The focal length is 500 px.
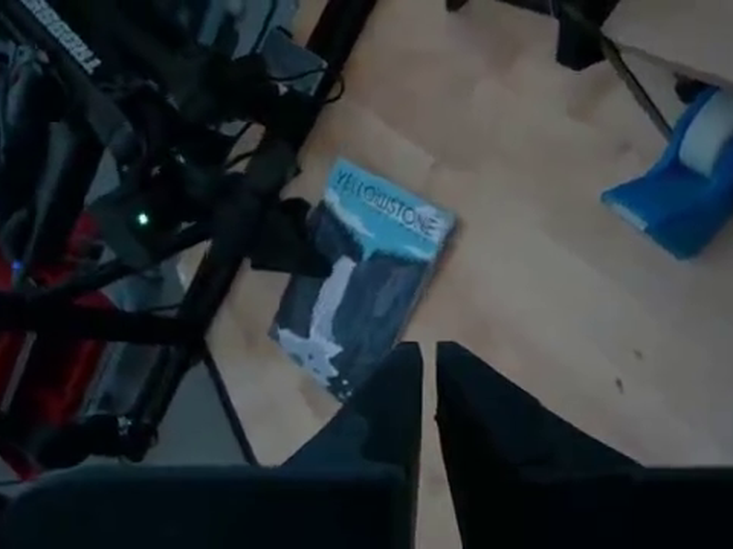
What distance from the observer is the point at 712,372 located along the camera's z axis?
289 millimetres

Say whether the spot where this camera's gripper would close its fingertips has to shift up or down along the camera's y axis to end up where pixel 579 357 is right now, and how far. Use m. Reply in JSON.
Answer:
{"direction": "down", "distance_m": 0.040}

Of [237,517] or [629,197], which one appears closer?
[237,517]

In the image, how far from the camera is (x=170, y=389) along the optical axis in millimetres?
803

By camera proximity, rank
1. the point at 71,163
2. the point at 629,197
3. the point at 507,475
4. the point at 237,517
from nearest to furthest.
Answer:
1. the point at 237,517
2. the point at 507,475
3. the point at 629,197
4. the point at 71,163

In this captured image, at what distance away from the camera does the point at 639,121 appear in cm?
34.9

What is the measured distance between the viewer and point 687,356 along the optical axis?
0.300 m

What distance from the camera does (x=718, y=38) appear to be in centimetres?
18.7

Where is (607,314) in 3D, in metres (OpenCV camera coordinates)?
(0.168, 0.028, 0.340)

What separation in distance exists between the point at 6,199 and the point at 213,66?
65.6 cm

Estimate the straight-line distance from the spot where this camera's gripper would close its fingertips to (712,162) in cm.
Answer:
25.2

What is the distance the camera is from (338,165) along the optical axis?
58.3 centimetres

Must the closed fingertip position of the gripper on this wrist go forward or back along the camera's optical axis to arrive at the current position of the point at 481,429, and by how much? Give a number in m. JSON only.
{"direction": "back", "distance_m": 0.041}

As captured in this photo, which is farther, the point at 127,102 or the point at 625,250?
the point at 127,102

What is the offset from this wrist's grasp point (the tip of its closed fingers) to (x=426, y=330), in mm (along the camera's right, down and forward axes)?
(42, 32, 345)

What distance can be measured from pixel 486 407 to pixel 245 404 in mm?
626

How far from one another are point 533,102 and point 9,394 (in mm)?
2657

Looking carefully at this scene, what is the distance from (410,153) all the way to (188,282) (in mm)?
480

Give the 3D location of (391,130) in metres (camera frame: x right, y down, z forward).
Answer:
(0.028, -0.159, 0.543)

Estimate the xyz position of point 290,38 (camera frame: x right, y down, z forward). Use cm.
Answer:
(-10.6, -33.3, 69.9)

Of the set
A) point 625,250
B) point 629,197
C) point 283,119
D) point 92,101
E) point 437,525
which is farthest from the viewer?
point 283,119

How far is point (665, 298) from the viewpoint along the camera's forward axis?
0.316 meters

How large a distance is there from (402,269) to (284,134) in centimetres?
29.1

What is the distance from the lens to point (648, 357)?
0.316 m

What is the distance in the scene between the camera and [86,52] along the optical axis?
1.564ft

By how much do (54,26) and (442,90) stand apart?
1.215 ft

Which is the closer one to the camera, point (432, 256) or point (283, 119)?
point (432, 256)
